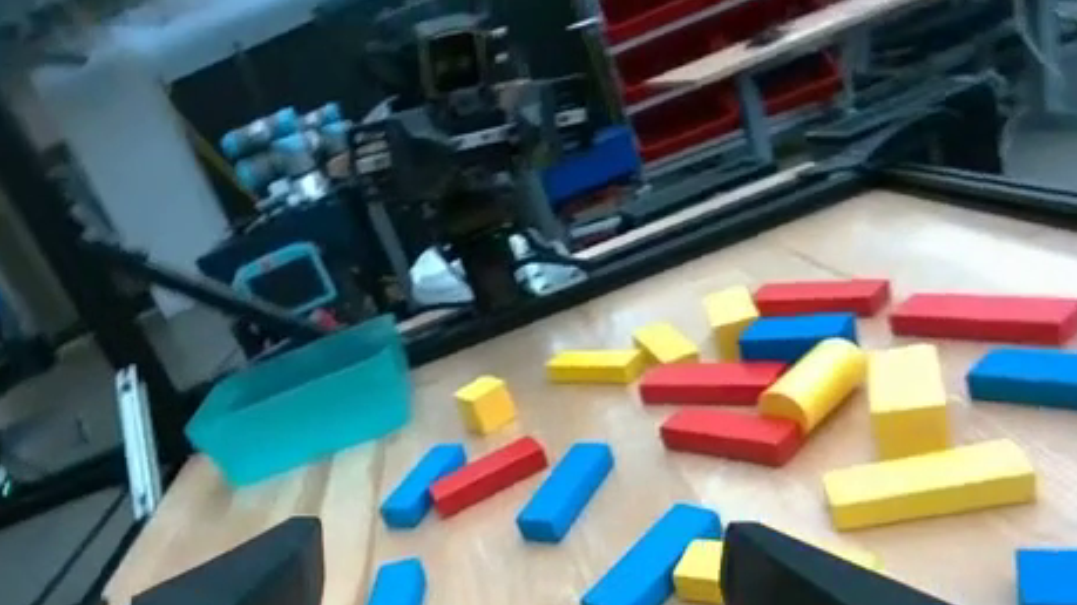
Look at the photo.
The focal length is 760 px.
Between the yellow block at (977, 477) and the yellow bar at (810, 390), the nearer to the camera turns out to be the yellow block.
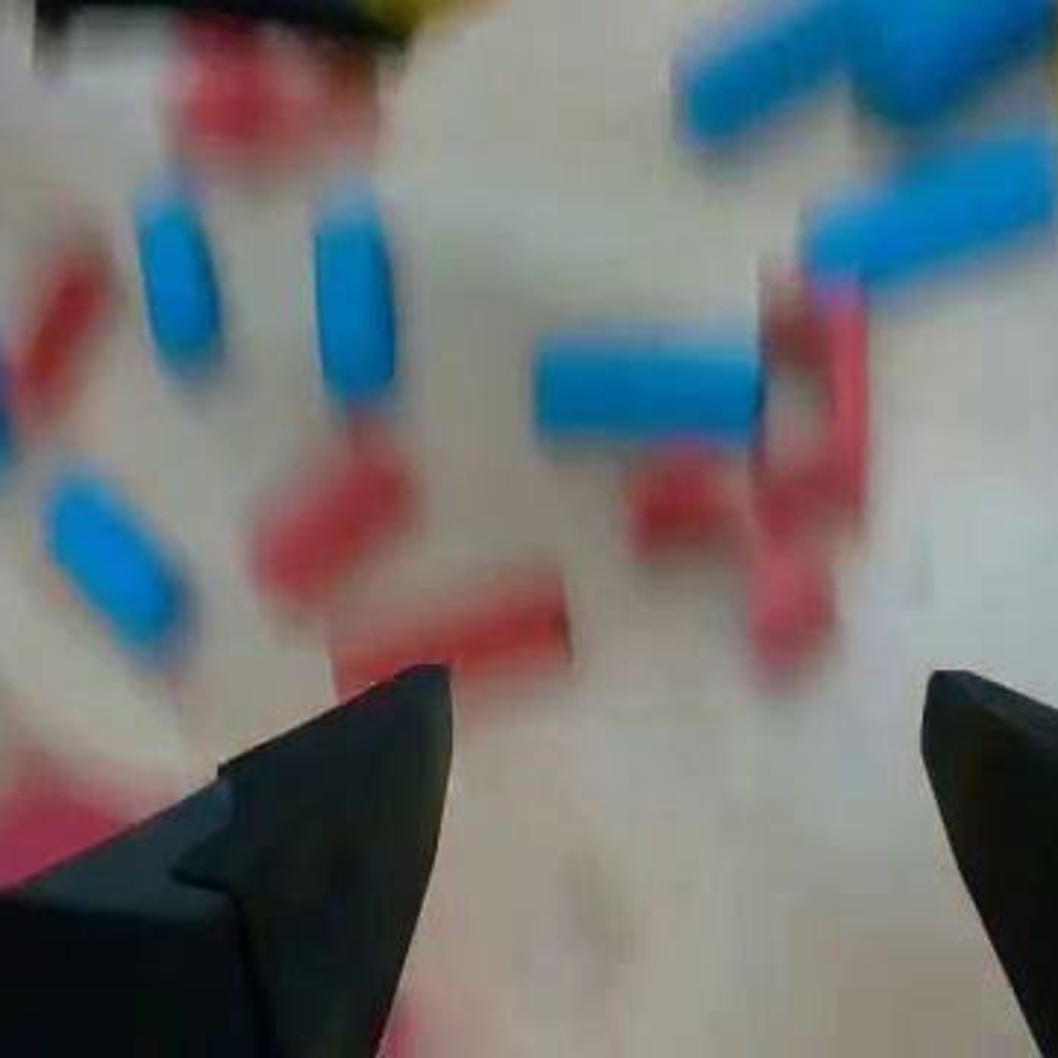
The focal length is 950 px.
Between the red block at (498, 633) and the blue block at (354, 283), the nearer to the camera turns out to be the red block.
